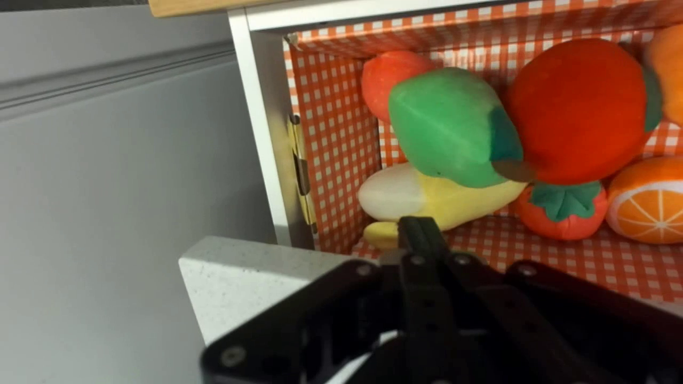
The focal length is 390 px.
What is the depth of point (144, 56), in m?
0.311
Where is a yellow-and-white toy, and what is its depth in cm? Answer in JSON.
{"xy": [465, 202], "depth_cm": 26.6}
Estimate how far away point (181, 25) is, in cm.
34.3
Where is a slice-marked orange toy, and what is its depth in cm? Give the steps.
Location: (653, 205)
Opposite edges: (644, 159), (644, 242)
Apparent span = 242 − 159 = 83 px
Physical span ≈ 5.3 cm
Depth = focal length × physical span ÷ apparent span = 390 × 5.3 ÷ 83 = 24.9 cm
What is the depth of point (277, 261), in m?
0.242
